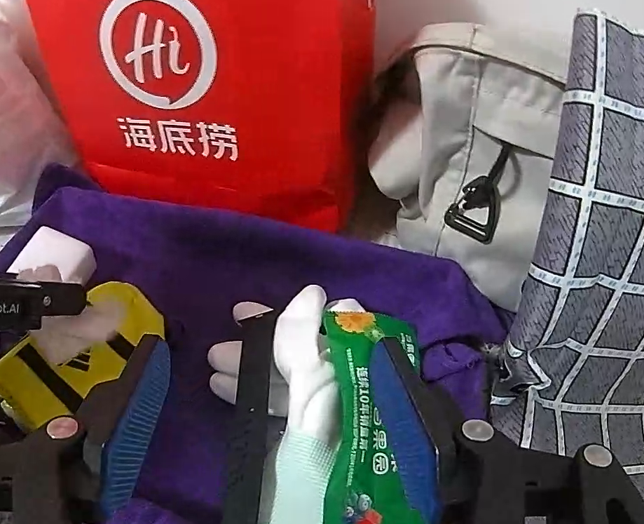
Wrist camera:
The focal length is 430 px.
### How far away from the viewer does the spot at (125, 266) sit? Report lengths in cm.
30.7 cm

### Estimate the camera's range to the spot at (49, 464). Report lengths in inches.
2.4 in

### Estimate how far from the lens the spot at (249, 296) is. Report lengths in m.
0.293 m

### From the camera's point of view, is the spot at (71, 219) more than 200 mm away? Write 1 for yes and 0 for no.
1

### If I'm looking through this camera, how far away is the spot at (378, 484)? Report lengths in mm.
180 mm

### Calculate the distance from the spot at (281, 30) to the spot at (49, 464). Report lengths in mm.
221 mm

